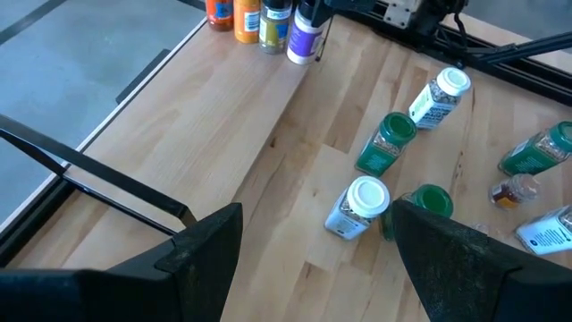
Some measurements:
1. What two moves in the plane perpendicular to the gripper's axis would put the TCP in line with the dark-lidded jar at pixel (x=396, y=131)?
Shift 12.5 centimetres to the right and 3.0 centimetres down.
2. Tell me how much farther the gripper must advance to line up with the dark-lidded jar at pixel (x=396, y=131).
25.9 centimetres forward.
